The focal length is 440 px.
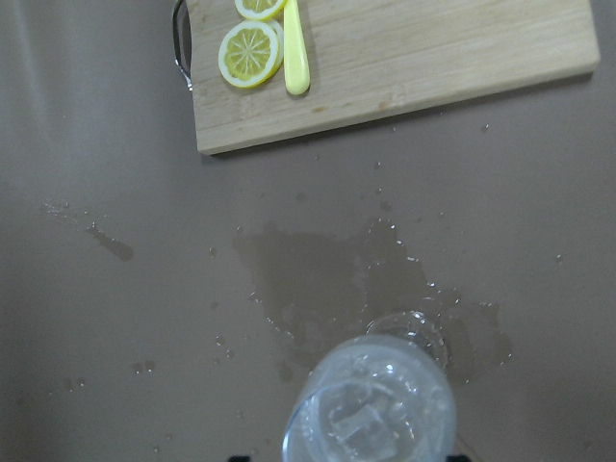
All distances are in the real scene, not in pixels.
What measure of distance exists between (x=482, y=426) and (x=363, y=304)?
133 millimetres

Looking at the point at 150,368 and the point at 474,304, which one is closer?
the point at 474,304

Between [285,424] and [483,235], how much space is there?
236 millimetres

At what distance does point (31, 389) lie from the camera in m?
0.465

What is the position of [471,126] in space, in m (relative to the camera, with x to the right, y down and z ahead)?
(0.135, -0.086, 0.372)

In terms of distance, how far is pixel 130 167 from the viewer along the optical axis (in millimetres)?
458

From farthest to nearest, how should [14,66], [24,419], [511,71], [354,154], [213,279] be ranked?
1. [14,66]
2. [24,419]
3. [213,279]
4. [354,154]
5. [511,71]

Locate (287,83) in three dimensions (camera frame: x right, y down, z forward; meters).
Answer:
(-0.019, -0.127, 0.385)

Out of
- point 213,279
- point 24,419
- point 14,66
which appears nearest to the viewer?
point 213,279

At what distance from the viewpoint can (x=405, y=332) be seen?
373 mm

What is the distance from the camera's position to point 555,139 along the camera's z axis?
356 mm

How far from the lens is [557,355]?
0.343 m

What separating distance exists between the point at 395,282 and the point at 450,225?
67 mm

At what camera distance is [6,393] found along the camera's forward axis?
47.2 cm

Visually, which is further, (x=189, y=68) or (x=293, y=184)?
(x=189, y=68)

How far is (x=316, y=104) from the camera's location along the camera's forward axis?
38.7 centimetres

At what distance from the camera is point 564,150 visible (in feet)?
1.161

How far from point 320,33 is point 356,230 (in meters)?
0.176

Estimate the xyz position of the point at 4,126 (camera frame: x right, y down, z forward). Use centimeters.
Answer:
(-35.1, -11.9, 51.0)

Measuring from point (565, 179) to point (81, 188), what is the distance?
0.461m

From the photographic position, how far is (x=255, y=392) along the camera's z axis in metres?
0.402

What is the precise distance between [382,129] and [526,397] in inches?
9.72

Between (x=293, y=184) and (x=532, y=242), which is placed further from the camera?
(x=293, y=184)
